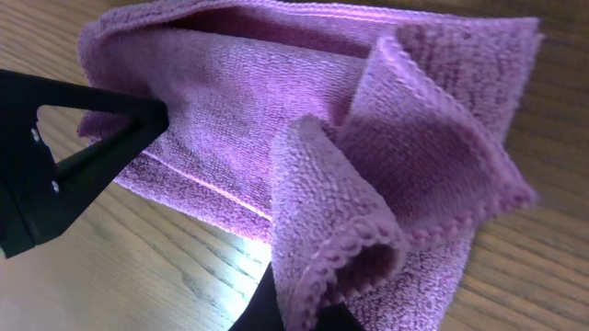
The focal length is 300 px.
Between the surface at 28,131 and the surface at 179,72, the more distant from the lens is the surface at 179,72.
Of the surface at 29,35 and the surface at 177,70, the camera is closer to the surface at 177,70.
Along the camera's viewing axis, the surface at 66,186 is 12.2cm out.
